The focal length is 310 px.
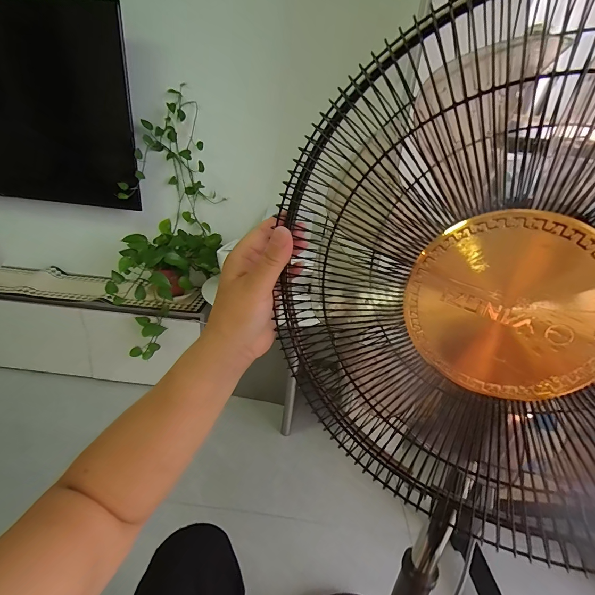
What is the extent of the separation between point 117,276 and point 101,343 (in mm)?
486

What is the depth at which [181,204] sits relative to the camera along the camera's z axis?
4.310 ft

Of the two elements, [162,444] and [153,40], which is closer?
[162,444]

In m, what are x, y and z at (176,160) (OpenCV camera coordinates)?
(-0.500, -0.569, 1.277)

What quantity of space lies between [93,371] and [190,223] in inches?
35.87

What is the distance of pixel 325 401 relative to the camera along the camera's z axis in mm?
294

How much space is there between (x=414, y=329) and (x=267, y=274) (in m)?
0.110

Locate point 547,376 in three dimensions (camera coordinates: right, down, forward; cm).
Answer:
(12.8, 4.0, 15.7)

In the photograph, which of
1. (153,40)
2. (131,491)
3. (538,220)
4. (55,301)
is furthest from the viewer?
(55,301)

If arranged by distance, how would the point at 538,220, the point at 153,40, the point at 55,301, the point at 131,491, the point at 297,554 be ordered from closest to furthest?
the point at 538,220, the point at 131,491, the point at 297,554, the point at 153,40, the point at 55,301

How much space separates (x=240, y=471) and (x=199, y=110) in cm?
139.2

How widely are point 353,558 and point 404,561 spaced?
1.974ft

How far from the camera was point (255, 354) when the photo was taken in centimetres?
26.3

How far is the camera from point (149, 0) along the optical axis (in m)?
0.987

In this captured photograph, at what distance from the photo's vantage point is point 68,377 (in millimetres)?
1493

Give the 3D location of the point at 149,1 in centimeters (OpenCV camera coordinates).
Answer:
(-47.5, -95.0, 98.8)

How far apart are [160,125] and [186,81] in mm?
189

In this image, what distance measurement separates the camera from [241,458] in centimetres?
115.4

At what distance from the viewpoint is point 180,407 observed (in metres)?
0.250

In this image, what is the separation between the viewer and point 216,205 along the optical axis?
136.7cm

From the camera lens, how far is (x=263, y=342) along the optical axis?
0.261 meters

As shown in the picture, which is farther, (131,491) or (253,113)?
(253,113)

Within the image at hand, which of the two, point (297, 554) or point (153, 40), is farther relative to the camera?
point (153, 40)
